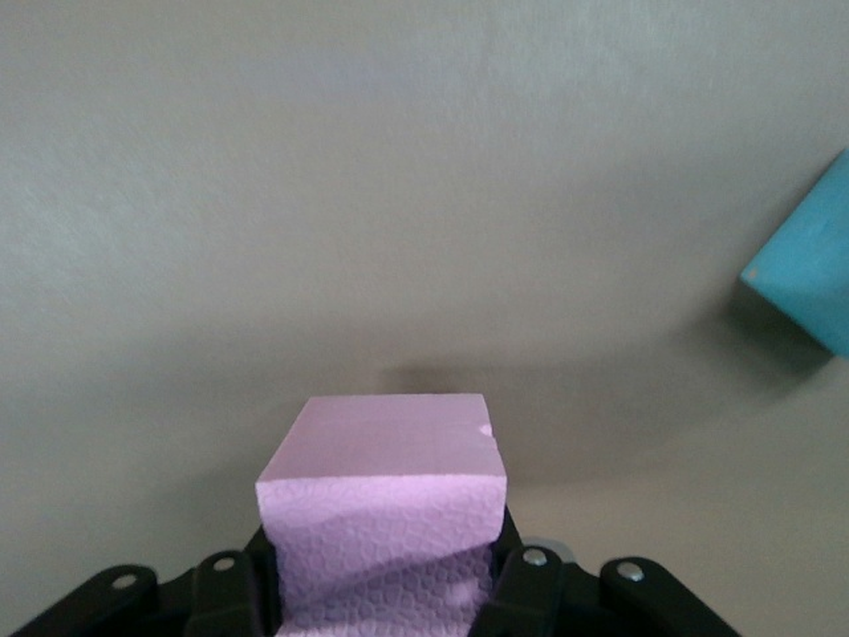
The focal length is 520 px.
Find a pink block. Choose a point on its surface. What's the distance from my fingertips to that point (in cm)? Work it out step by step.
Where the fingertips would meet: pixel (394, 507), depth ≈ 16.4 cm
Pink block: pixel (381, 491), depth ≈ 12.8 cm
Ahead = object depth - fingertip depth = 12.8 - 16.4 = -3.6 cm
Right of the fingertips ≈ -0.1 cm
Down from the fingertips ≈ -1.7 cm
Straight-line distance = √(ahead² + right² + down²) = √((-3.6)² + (-0.1)² + (-1.7)²) = 4.0 cm
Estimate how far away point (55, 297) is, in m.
0.201
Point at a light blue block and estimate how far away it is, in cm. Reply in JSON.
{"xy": [800, 271], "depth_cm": 17.6}
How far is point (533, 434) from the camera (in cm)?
21.7
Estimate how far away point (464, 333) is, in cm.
20.7
